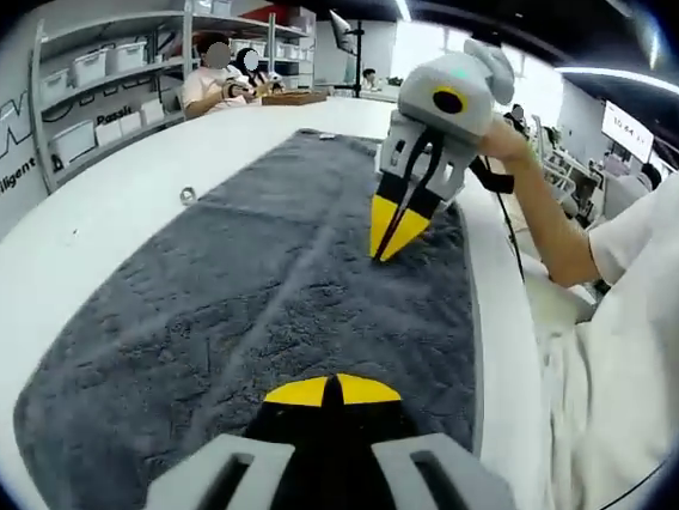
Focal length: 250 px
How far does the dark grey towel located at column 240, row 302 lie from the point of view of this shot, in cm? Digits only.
16.6
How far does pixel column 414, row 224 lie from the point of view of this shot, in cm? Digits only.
19.1
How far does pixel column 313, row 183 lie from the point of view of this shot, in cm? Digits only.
32.0
